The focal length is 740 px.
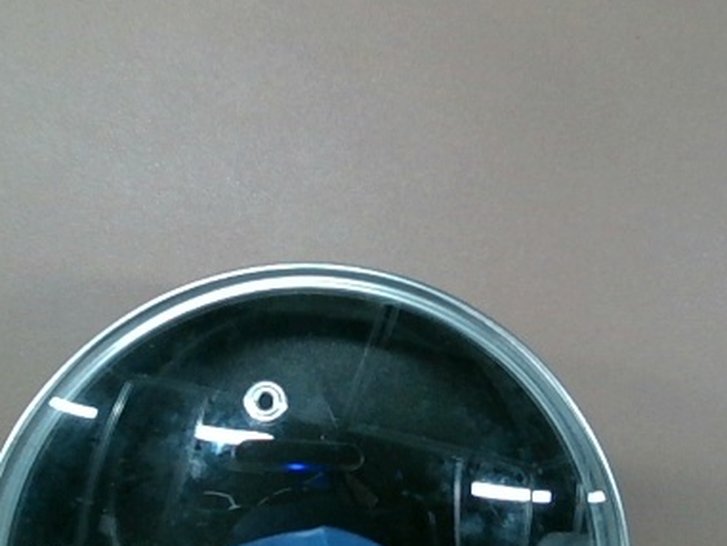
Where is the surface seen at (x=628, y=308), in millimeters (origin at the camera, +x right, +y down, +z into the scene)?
(103, 14, 291)

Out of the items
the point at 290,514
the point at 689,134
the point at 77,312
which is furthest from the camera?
the point at 689,134

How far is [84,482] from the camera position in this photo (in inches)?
7.63

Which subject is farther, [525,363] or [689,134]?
[689,134]

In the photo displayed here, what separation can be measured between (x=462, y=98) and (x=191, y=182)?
0.109 m

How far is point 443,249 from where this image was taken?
28.6cm

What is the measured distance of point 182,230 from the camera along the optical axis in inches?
10.98

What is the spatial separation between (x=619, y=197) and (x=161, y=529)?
0.207 meters

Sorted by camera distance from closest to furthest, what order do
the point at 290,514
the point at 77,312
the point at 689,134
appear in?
the point at 290,514 < the point at 77,312 < the point at 689,134

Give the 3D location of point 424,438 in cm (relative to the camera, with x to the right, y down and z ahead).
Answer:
(1.6, 4.5, 20.0)

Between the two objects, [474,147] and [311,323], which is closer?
[311,323]

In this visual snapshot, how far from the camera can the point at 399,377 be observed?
0.199 m

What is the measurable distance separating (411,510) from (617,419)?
0.413ft

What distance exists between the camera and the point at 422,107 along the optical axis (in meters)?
0.288

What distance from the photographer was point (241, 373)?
19.6 cm

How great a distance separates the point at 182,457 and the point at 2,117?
0.528 feet

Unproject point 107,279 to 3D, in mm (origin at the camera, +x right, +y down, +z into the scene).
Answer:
(-97, 3, 276)

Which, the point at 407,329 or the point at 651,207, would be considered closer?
the point at 407,329

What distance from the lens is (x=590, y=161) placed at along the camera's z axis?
292 mm

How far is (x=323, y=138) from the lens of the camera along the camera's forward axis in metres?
0.284

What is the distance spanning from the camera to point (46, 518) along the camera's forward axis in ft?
0.631

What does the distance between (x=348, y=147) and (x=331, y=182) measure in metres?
0.015

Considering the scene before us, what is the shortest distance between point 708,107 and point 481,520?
194mm
